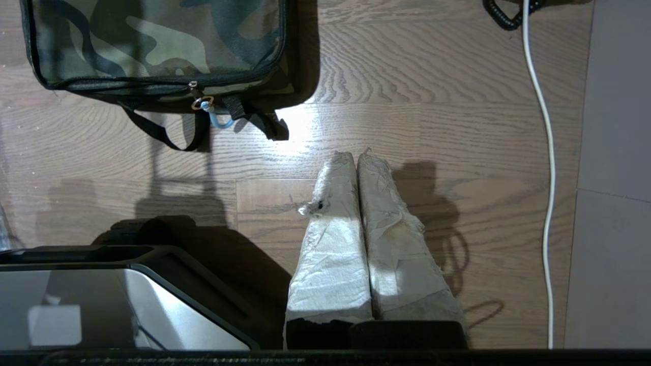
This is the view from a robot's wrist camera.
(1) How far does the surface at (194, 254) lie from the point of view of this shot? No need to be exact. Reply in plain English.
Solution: The depth is 609 mm.
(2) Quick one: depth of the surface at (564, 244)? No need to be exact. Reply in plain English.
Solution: Depth: 580 mm.
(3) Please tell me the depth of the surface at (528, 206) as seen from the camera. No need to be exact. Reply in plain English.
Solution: Somewhere near 572 mm.
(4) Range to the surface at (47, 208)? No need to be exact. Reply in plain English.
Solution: Approximately 609 mm.
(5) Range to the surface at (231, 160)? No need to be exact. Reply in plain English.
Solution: Roughly 583 mm.
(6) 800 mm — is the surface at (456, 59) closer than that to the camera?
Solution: Yep
